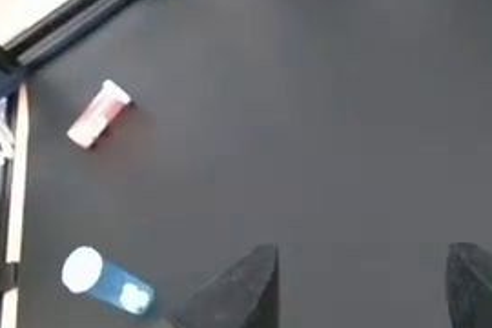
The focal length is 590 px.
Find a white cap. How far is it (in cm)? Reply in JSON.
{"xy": [86, 263], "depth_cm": 36.9}
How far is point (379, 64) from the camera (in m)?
0.427
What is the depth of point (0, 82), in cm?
65.7
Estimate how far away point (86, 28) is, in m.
0.650
